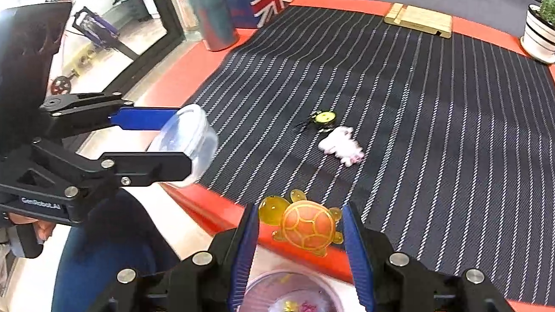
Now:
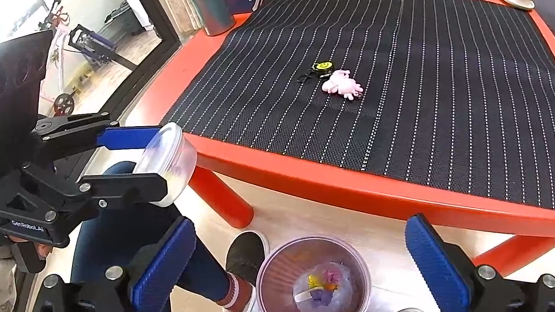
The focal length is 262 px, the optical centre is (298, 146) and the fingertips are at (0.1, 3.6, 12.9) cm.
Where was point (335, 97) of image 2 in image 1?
[332, 159]
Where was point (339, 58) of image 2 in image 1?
[342, 108]
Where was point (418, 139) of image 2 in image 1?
[413, 220]
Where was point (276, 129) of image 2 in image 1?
[265, 186]
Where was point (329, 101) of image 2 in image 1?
[325, 163]
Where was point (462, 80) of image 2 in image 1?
[470, 151]
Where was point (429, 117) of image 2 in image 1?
[429, 195]
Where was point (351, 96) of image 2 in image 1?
[349, 162]
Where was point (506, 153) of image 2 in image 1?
[499, 242]
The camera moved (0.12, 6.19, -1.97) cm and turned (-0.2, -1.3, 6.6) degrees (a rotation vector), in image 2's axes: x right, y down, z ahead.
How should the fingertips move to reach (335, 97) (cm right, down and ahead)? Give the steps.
Same point in image 1: (332, 159)
Lens distortion: small
With the camera's turn undone = (332, 159) rotated by (0.2, 1.3, -6.6) degrees = (339, 154)
Parallax in y = 154 − 97 = 57 px
Pixels from centre = 154 − 146 = 8 px
Depth = (focal length × move down − pixels from centre × move ahead) ÷ parallax = (262 × 6.19 − 8 × (-1.97)) ÷ 57 = (1621.78 − (-15.76)) ÷ 57 = 1637.54 ÷ 57 = 28.7 cm
Right of the camera ≈ 4.2 cm
Down from the camera ≈ -5.5 cm
Offset = (right, down, depth) − fingertips = (4.2, -5.5, 28.7) − (0.1, 3.6, 12.9) = (4.1, -9.1, 15.8) cm
Between the fingers? no
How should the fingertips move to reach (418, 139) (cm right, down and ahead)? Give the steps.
Same point in image 1: (413, 220)
Lens distortion: too large to triangulate
Estimated depth ≈ 23.4 cm
Right of the camera ≈ 11.7 cm
Down from the camera ≈ -0.6 cm
Offset = (right, down, depth) − fingertips = (11.7, -0.6, 23.4) − (0.1, 3.6, 12.9) = (11.6, -4.2, 10.5) cm
Between the fingers? no
